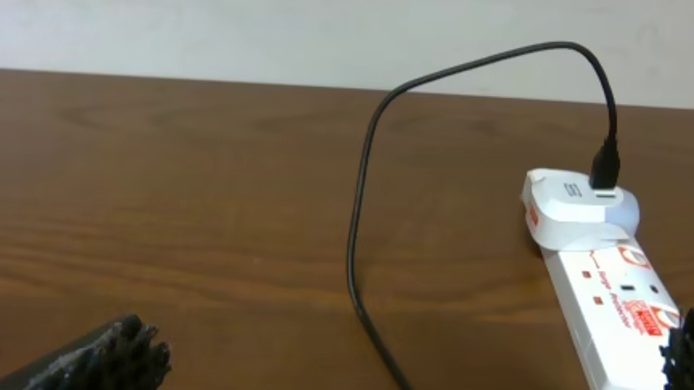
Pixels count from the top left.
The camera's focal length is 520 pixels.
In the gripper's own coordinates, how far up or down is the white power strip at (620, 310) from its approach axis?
down by 4.9 inches
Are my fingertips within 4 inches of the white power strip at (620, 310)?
no
